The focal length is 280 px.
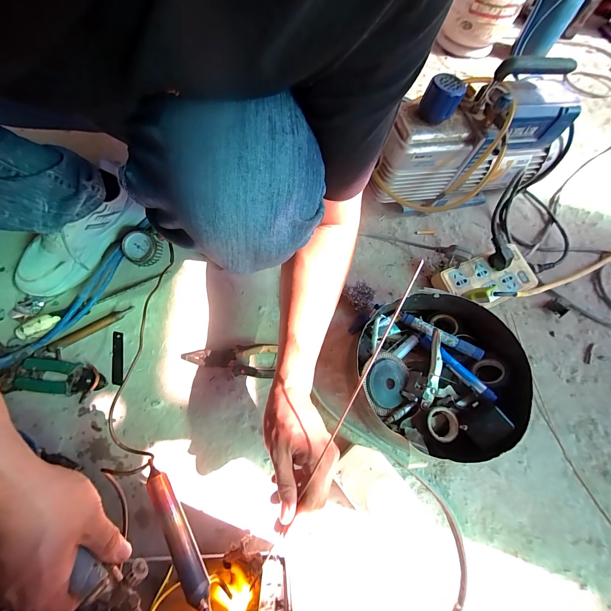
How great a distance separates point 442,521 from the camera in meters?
0.413

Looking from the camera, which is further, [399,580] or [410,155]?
[410,155]

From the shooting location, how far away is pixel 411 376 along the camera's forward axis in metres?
0.444

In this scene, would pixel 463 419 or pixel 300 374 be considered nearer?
pixel 300 374

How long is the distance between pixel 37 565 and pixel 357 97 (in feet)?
1.372

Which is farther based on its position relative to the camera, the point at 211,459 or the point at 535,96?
the point at 535,96

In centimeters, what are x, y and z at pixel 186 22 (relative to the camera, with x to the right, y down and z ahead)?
(-6.8, -15.9, 16.0)

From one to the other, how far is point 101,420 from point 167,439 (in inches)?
4.34

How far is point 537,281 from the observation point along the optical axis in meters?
0.559

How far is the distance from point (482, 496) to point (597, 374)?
319 millimetres

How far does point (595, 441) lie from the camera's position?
477 millimetres

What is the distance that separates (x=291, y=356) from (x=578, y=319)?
594 mm

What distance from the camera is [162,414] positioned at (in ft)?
1.423

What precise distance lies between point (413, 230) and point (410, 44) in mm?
457

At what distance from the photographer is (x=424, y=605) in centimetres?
37.1

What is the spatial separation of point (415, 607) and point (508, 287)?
1.704ft

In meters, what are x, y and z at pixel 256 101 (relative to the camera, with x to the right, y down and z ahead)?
(-0.035, -0.145, 0.203)

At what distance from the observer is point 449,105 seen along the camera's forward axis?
45.2 centimetres

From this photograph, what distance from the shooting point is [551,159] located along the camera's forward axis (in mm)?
587

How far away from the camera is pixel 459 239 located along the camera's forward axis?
623mm

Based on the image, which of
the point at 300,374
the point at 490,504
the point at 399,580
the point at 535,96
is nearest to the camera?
the point at 300,374

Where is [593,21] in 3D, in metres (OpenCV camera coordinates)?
(0.950, -0.939, 0.998)

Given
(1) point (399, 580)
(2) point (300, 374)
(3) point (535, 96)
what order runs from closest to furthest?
(2) point (300, 374) → (1) point (399, 580) → (3) point (535, 96)
